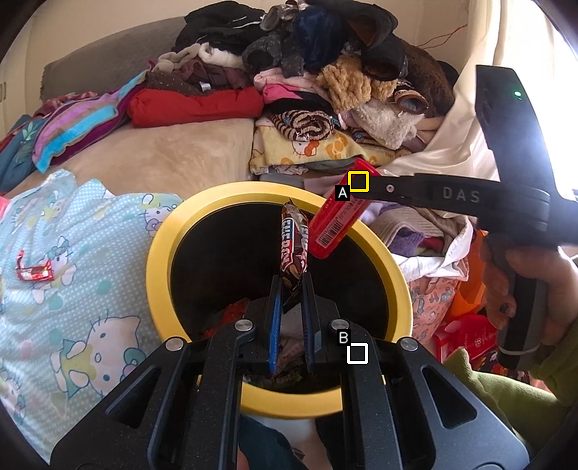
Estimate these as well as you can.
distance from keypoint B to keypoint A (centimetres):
13.1
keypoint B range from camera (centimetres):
6.2
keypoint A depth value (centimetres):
16.3
